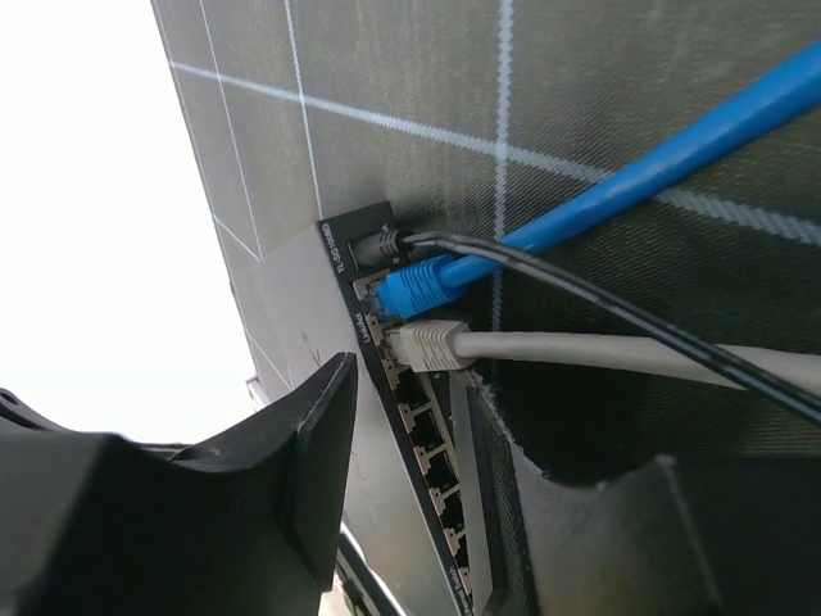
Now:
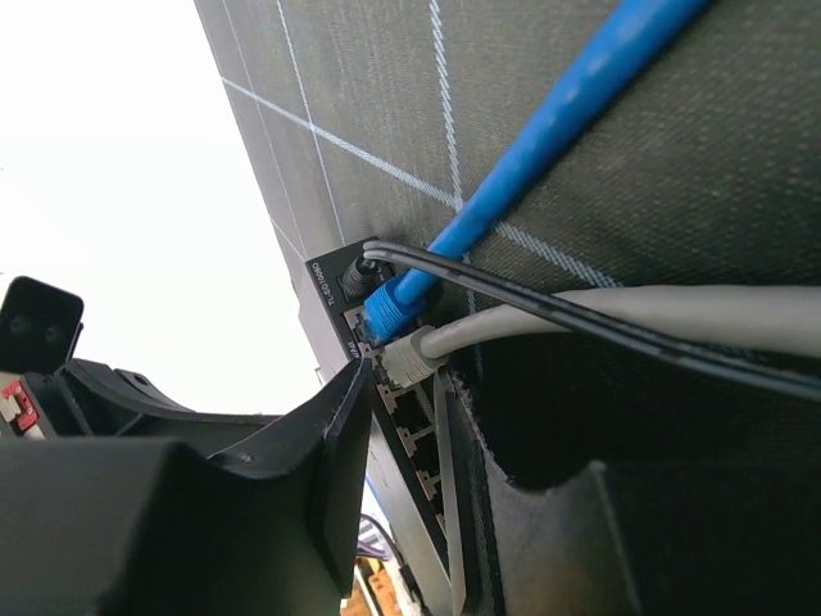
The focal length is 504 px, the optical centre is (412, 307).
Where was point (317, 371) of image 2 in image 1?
[249, 384]
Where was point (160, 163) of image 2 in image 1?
[89, 149]
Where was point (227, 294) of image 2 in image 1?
[154, 297]
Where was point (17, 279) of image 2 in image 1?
out of view
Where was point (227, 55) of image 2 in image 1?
[185, 35]
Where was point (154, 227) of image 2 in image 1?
[76, 219]
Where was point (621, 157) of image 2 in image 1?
[725, 65]
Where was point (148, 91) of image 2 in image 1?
[80, 69]
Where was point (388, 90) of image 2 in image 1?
[424, 41]
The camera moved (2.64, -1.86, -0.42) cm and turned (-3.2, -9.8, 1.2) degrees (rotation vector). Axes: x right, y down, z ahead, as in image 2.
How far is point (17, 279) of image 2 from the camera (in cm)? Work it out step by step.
In image 1: out of view, so can't triangulate
Estimated depth ~ 20.9 cm
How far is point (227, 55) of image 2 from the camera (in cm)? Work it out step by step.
In image 1: (185, 35)
Lens distortion: small
Corrected for the turn = (185, 35) rotated by (3.2, 9.8, -1.2) degrees = (271, 19)
Disparity in x = 271 - 227 = 44 px
Pixels from centre = 271 - 412 = -141 px
Depth = (focal length * move right - pixels from centre * move ahead) / disparity = (504 * 2.64 - (-141) * (-0.42)) / 44 = (1330.56 - 59.22) / 44 = 1271.34 / 44 = 28.9 cm
